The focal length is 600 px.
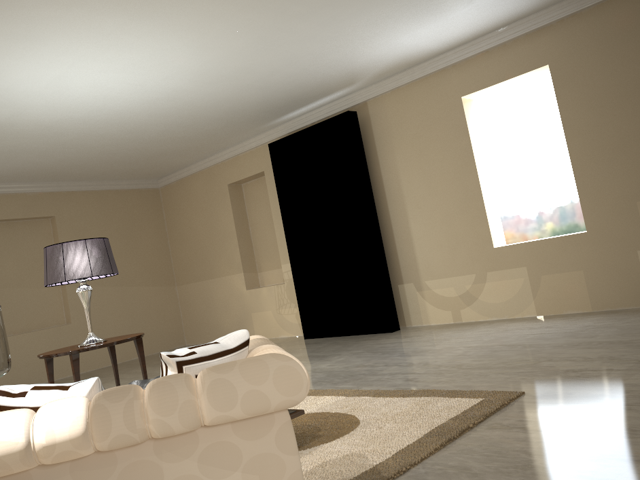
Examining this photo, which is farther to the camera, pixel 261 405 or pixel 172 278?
pixel 172 278

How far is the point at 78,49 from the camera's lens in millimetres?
3759

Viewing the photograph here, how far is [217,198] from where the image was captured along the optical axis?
7626mm

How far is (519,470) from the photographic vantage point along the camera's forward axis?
190 cm

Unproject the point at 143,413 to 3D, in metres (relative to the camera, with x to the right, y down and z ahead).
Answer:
(-0.38, 0.37, 1.31)

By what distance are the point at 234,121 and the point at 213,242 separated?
81.9 inches

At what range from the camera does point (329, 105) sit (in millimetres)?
6164

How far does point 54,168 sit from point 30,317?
5.94 ft

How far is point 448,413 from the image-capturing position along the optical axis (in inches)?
103

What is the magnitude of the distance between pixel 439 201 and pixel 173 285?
4402 mm

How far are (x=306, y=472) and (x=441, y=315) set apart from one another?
3578 millimetres

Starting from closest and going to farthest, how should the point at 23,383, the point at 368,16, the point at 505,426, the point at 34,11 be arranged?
the point at 505,426, the point at 34,11, the point at 368,16, the point at 23,383

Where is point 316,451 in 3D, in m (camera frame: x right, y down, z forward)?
(-0.02, 0.84, 2.43)

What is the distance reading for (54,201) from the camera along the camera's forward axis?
737 cm

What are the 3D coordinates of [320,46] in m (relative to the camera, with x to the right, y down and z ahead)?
(0.00, -1.47, 4.51)

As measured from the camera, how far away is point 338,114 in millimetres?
6155

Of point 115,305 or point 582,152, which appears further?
point 115,305

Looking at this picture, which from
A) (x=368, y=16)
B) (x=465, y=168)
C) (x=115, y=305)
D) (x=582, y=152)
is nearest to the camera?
(x=368, y=16)

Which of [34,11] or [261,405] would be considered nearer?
[261,405]

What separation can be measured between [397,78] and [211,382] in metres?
4.72

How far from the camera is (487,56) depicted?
501 cm

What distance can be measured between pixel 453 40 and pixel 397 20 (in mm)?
872

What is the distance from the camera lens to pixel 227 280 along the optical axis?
765 centimetres
